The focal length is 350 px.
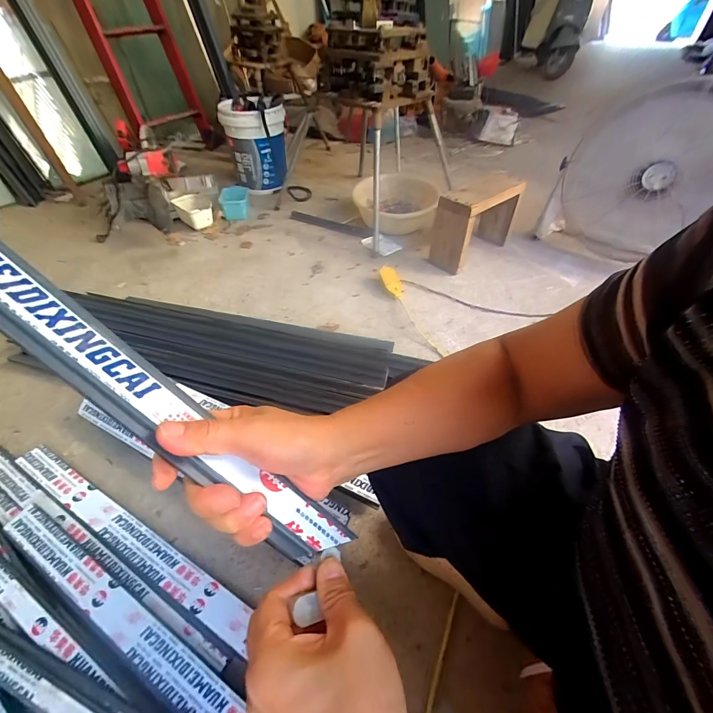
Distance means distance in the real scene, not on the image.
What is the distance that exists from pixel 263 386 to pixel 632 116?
5.126 ft

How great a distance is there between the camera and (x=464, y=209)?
1.17m

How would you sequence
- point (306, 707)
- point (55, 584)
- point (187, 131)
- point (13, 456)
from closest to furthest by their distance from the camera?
point (306, 707)
point (55, 584)
point (13, 456)
point (187, 131)

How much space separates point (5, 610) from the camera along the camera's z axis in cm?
55.6

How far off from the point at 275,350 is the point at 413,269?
70.8cm

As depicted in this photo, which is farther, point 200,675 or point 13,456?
point 13,456

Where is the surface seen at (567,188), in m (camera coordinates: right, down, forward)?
(0.835, -0.664, 1.386)

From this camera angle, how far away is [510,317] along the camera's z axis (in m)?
1.17

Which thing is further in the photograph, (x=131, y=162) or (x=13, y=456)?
(x=131, y=162)

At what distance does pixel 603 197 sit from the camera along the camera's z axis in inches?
54.49

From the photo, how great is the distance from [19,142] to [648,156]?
2885 millimetres

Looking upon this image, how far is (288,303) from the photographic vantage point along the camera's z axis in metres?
1.18

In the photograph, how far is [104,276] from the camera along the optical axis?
1.39 m

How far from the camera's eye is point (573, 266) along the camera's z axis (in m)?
1.46

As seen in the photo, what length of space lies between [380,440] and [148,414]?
0.17 meters

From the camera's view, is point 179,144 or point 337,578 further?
point 179,144

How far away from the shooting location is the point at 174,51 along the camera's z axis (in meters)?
1.99

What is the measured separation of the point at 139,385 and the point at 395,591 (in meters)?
0.60

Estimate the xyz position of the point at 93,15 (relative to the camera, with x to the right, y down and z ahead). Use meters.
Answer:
(-1.316, -1.704, 1.750)

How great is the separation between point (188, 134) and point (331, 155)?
0.96 m

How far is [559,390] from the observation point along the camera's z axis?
1.016 ft

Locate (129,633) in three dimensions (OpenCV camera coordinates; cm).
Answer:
(-35.2, 42.9, 54.3)

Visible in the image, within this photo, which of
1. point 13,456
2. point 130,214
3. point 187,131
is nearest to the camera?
point 13,456
